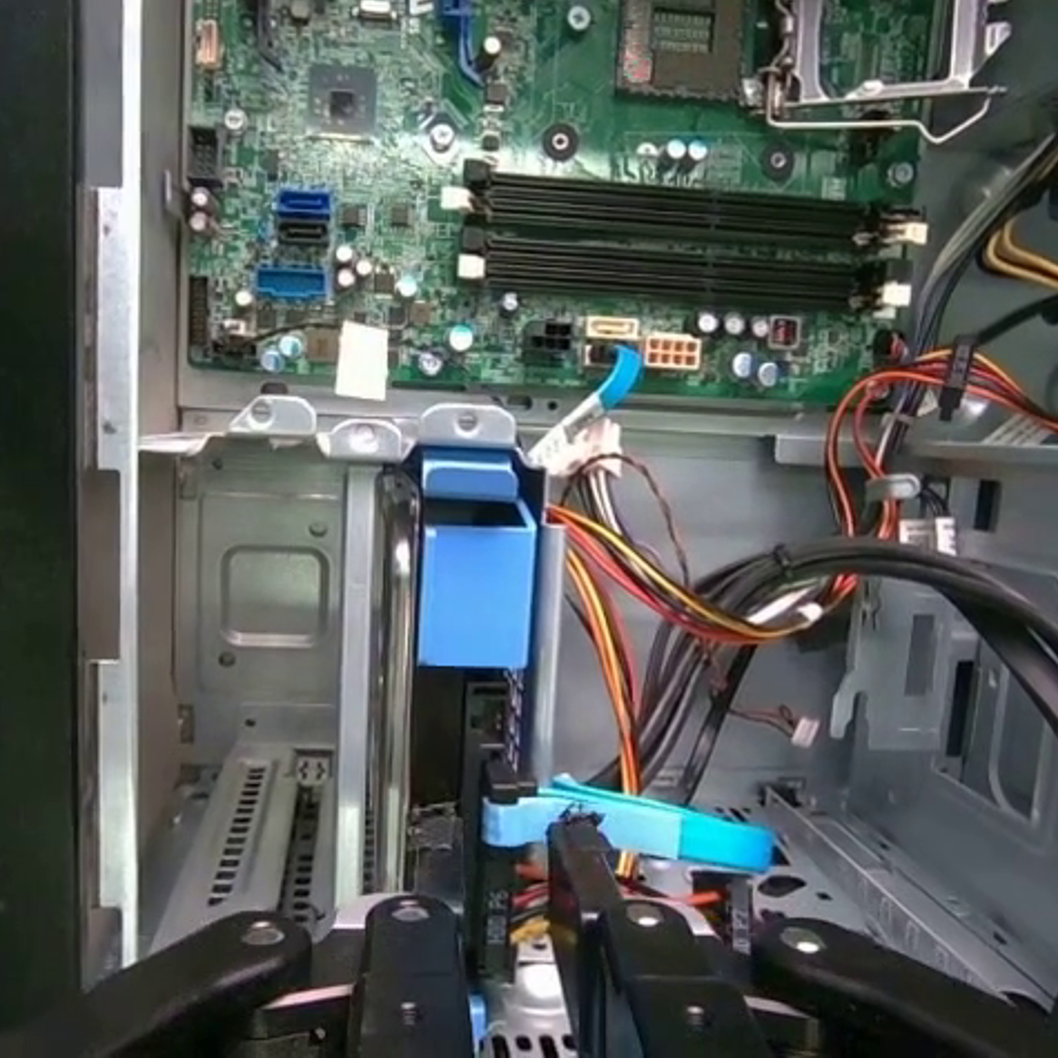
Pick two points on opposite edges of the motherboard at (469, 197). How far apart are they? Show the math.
True size ≈ 24.8 cm
Edge pixels: (190, 197), (909, 197)
Size in pixels = 909 − 190 = 719 px
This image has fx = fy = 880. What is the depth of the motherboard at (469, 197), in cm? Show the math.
Distance = focal length × true size / size in pixels = 880 × 24.8 / 719 = 30.4 cm
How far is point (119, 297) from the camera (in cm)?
14.4
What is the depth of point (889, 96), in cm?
28.6
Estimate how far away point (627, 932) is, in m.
0.105
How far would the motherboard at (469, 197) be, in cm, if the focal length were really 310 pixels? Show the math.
Distance = focal length × true size / size in pixels = 310 × 24.8 / 719 = 10.7 cm
